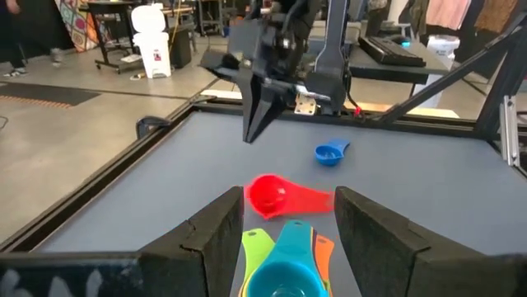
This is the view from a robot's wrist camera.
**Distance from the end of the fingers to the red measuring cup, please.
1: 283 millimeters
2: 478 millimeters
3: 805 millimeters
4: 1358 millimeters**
1

